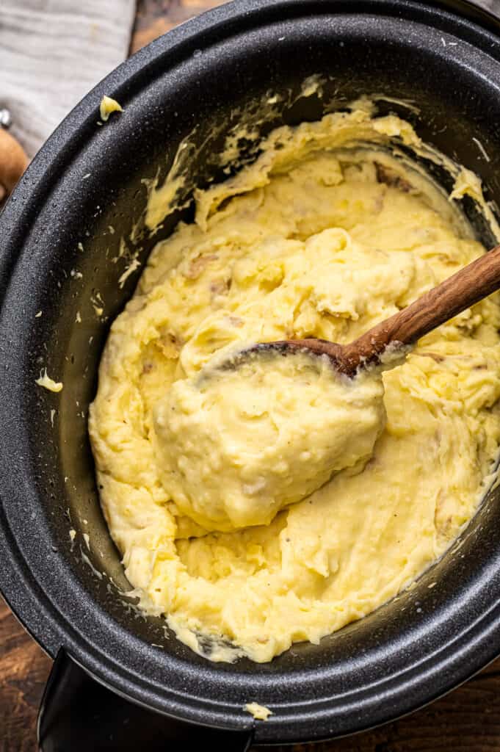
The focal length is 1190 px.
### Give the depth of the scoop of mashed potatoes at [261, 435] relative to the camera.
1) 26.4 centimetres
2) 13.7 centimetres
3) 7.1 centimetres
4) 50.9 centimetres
4

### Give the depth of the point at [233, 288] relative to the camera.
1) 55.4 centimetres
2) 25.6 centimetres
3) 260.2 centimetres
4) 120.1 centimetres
1

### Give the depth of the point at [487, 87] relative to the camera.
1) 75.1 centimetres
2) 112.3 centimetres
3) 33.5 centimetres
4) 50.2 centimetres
4

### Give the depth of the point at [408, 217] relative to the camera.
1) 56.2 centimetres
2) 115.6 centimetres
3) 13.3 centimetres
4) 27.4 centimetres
1

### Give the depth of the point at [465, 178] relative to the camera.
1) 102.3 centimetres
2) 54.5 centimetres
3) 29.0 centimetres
2

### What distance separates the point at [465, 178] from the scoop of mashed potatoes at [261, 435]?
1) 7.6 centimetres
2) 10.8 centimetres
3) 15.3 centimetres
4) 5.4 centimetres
3

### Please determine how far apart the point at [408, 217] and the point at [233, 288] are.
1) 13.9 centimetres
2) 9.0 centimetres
2

